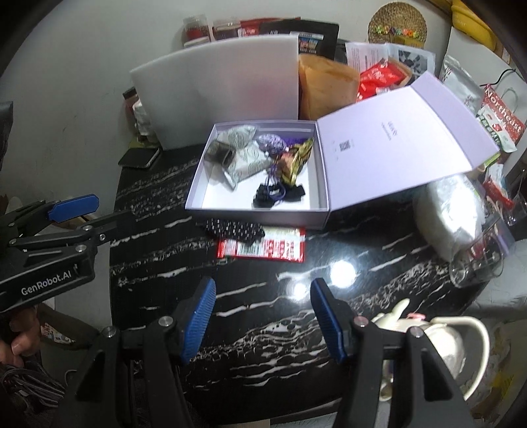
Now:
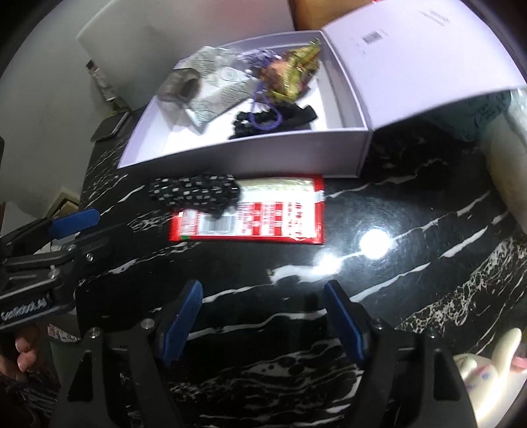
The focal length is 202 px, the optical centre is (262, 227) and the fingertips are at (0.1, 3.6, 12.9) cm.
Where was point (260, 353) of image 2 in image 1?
[271, 318]
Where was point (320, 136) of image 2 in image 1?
[306, 212]
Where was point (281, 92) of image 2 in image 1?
[287, 176]
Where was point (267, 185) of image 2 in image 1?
[276, 231]
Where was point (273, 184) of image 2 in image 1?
[279, 231]
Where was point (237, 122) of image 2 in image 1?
[259, 191]
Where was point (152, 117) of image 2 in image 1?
[200, 172]
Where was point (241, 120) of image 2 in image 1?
[261, 190]
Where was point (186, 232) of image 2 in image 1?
[228, 253]
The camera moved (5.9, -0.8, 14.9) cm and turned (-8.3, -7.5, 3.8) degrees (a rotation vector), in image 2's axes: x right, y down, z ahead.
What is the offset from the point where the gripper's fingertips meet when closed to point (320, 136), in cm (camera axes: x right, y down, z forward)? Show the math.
Same point in image 1: (306, 212)
Lens distortion: too large to triangulate
Depth ~ 11.7 cm
Right of the camera ~ 3.7 cm
Down from the camera ~ -5.9 cm
Offset = (right, down, depth) - fingertips = (3.7, -5.9, 11.7) - (0.1, 3.6, 12.9) = (3.6, -9.5, -1.2) cm
If I closed now, would that point be between the fingertips? no
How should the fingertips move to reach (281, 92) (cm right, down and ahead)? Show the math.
Same point in image 1: (287, 176)
Lens distortion: too large to triangulate
Depth ~ 15.6 cm
Right of the camera ~ 1.7 cm
Down from the camera ~ -12.5 cm
Offset = (right, down, depth) - fingertips = (1.7, -12.5, 15.6) - (0.1, 3.6, 12.9) = (1.6, -16.1, 2.7) cm
If I closed now, would that point be between the fingertips? no
